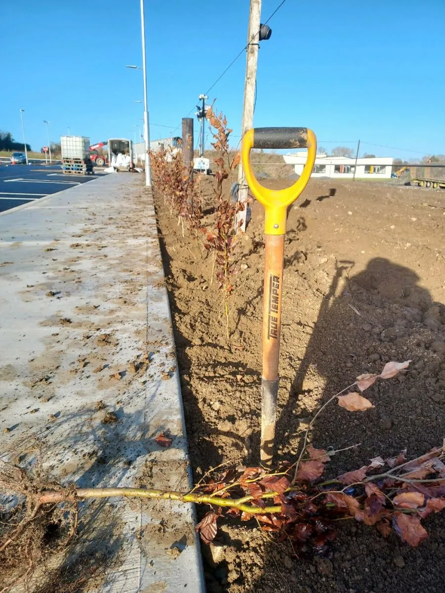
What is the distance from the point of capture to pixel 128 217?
8750 millimetres

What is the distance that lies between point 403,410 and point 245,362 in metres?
1.13

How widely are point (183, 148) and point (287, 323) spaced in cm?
718

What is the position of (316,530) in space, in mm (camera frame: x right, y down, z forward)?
(392, 976, 1570)

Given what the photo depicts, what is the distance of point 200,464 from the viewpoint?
1.99m

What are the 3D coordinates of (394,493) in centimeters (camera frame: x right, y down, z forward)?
(78, 89, 170)

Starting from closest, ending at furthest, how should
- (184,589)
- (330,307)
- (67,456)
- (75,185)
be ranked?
(184,589)
(67,456)
(330,307)
(75,185)

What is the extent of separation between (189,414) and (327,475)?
872 mm

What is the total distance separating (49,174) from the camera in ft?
90.0

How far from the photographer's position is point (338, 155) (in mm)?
38938

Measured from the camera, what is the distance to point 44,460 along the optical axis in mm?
1896

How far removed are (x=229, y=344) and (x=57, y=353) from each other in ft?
4.48

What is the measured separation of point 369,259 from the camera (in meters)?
5.02

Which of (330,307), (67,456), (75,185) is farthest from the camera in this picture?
(75,185)

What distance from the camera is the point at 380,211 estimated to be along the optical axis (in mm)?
7676

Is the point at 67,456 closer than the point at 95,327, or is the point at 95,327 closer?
the point at 67,456

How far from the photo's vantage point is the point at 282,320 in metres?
3.58

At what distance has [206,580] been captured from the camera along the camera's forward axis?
1515 millimetres

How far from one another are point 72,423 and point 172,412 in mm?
569

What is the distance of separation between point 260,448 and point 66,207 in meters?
9.52

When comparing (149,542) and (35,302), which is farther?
(35,302)

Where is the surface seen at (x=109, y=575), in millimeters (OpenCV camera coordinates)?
(-425, 1047, 1413)
